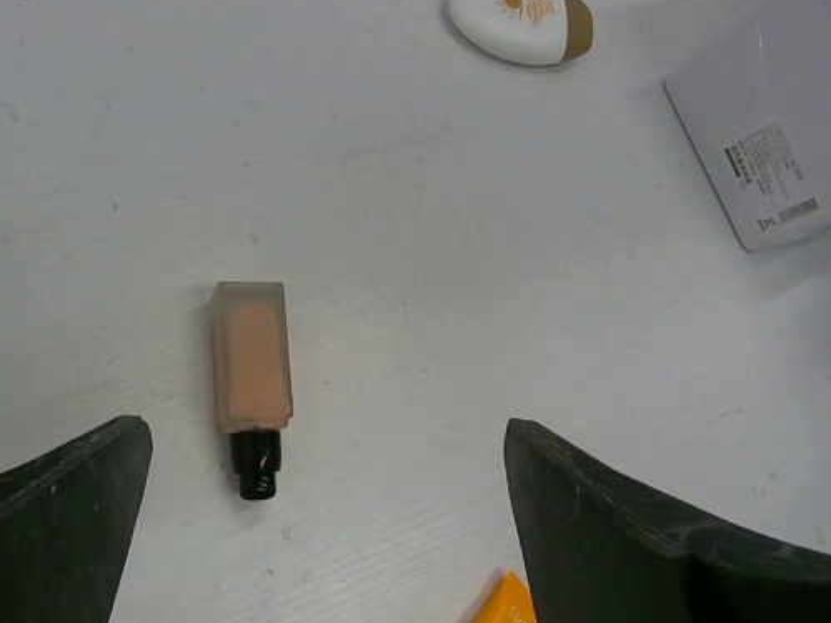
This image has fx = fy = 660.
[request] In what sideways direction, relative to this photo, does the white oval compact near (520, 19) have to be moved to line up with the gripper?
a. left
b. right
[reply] a
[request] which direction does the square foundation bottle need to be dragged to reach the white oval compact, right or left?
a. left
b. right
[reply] b
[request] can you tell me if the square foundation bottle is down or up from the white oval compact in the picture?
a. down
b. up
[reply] a
